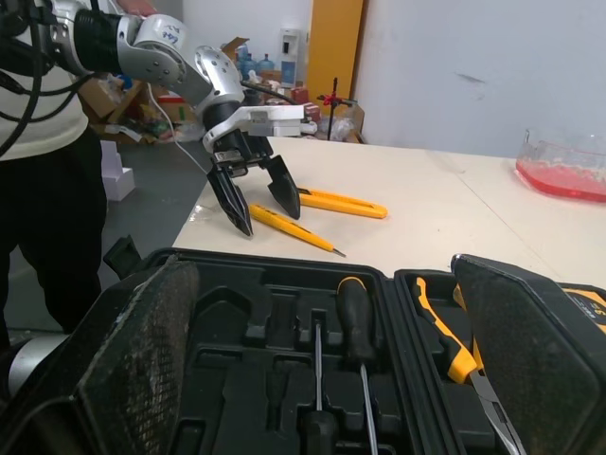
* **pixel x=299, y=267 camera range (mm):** 307
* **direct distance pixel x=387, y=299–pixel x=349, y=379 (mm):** 78
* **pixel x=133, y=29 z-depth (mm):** 339
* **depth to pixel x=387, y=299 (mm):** 278
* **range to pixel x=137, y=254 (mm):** 288
